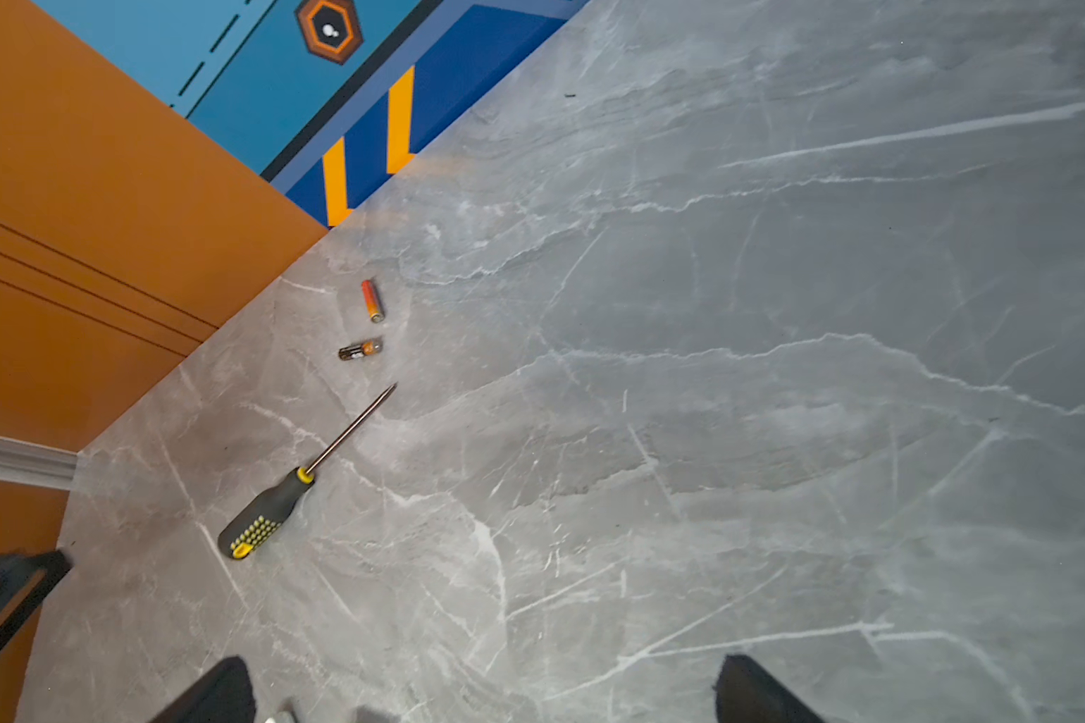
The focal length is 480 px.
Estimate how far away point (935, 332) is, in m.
0.181
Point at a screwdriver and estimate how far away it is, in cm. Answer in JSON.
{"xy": [270, 509], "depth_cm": 37.3}
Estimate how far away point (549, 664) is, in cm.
22.8
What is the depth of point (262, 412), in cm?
45.5
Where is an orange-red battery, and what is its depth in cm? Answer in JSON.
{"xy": [368, 286], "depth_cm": 39.8}
